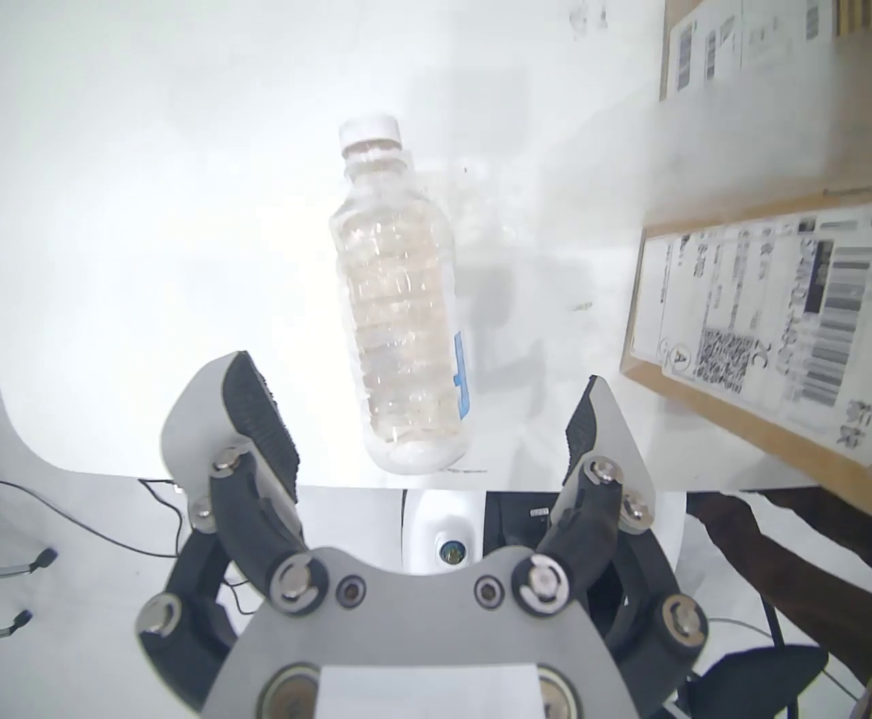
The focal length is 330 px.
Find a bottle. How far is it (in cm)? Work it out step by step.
Pixel: (402, 306)
Edge pixels: (374, 114), (425, 474)
Size in pixels = √((425 - 374)² + (474 - 114)²) = 364 px
True size ≈ 17.9 cm
Distance = focal length × true size / size in pixels = 330 × 17.9 / 364 = 16.2 cm
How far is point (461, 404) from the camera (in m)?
0.180
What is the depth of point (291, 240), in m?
0.201
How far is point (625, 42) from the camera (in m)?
0.173
